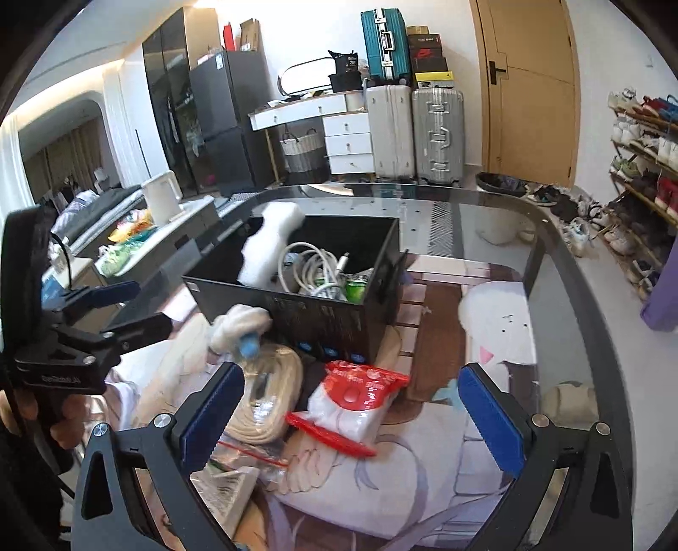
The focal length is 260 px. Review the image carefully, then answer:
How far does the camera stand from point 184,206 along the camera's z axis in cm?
106.3

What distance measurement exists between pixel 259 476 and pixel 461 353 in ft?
0.605

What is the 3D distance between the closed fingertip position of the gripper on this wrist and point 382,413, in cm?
5.8

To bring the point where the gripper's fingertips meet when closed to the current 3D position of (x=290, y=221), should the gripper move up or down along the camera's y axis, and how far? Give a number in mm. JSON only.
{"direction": "up", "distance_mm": 106}

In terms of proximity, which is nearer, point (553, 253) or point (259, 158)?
point (553, 253)

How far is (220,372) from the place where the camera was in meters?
0.094

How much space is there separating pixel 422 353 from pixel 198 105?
2.733m

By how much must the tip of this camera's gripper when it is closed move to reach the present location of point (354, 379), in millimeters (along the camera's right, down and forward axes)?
(1, 22, 41)

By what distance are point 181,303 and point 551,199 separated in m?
2.024

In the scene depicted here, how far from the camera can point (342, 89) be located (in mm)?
1451

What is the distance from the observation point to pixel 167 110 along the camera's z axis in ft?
5.678

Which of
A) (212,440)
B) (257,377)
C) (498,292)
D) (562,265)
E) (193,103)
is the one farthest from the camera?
(193,103)

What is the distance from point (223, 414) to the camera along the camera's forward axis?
81mm

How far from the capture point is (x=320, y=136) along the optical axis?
1.854 metres

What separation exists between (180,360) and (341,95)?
190.7 cm

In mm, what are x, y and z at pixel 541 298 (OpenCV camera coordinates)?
(219, 5, 242)

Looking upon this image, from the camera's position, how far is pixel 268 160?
2.113 meters

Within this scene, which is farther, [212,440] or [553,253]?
[553,253]

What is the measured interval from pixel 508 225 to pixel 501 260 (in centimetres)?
13.2

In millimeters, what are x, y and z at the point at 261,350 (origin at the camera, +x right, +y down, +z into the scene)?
(-73, 46, 197)

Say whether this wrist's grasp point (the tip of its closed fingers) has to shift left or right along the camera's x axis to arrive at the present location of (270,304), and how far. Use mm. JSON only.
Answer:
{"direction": "left", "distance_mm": 59}

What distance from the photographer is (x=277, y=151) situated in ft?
6.821

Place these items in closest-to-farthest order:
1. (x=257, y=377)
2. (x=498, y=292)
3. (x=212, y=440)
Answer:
(x=212, y=440) → (x=257, y=377) → (x=498, y=292)

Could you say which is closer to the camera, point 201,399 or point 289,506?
point 201,399

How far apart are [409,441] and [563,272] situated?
0.313 meters

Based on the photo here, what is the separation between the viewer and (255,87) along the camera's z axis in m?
1.688

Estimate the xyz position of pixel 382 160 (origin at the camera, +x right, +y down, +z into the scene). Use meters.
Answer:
(0.220, -0.962, 1.708)
